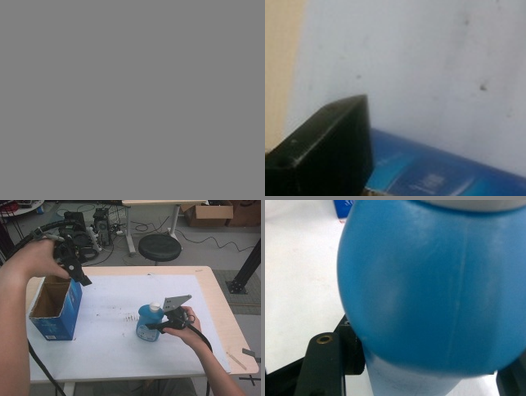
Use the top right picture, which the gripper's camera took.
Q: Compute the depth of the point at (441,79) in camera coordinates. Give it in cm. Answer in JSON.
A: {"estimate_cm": 39.7}
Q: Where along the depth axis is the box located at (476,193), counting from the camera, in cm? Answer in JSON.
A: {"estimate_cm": 29.4}
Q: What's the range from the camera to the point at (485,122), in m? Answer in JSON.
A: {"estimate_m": 0.379}
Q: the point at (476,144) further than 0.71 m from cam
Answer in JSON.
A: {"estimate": false}
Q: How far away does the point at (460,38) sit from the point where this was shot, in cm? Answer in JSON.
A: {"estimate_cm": 38.5}
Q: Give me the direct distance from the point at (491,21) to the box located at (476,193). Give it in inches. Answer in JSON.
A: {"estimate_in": 7.4}
